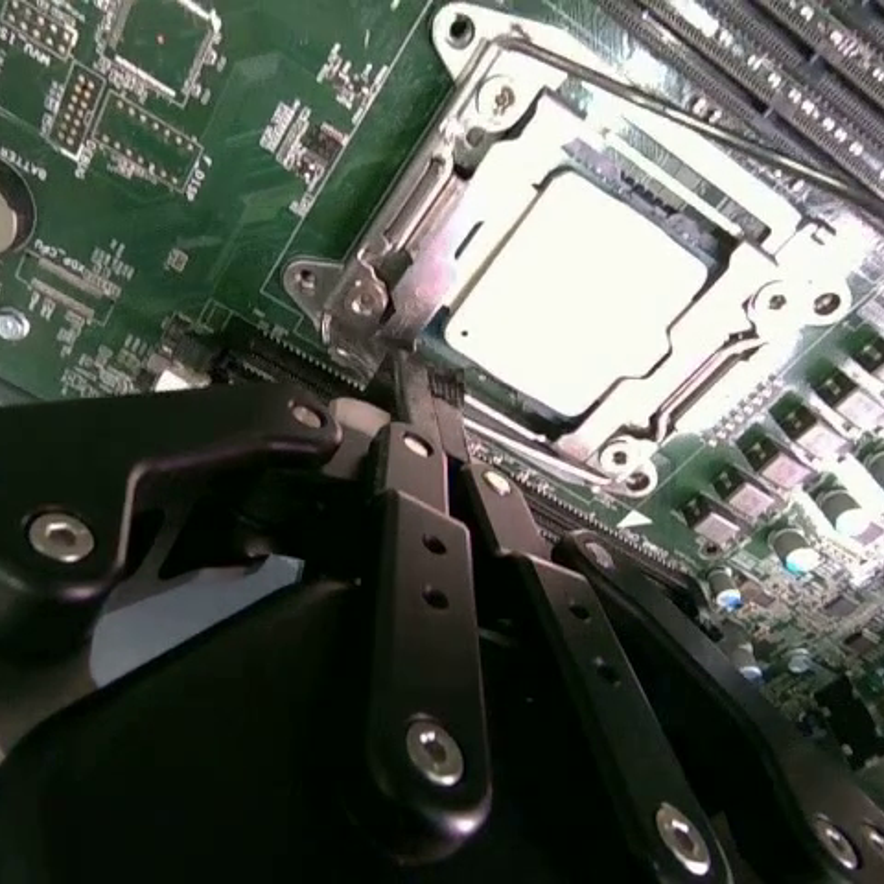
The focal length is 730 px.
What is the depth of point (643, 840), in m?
0.06
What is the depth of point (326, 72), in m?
0.13
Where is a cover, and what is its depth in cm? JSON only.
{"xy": [409, 238], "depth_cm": 14.4}
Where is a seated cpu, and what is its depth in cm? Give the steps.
Pixel: (584, 284)
Edges: (519, 389), (641, 215)
Size in the image = √((641 - 519)² + (389 - 215)²) = 213 px
Physical size ≈ 4.2 cm
Distance from the camera = focal length · physical size / size in the image = 730 · 4.2 / 213 = 14.4 cm
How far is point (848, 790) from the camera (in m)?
0.08
